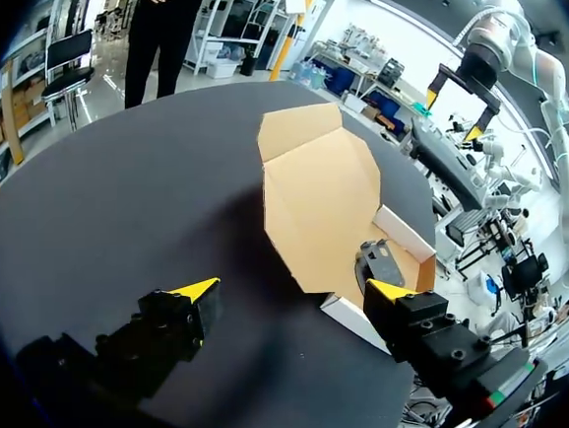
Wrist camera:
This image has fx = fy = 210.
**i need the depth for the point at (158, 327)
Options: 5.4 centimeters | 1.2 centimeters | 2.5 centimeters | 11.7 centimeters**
5.4 centimeters

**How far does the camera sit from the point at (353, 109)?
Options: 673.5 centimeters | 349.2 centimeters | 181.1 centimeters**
349.2 centimeters

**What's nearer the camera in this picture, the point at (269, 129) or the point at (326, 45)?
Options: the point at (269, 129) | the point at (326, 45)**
the point at (269, 129)

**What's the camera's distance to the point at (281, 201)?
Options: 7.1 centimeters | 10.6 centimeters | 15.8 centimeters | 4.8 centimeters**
15.8 centimeters

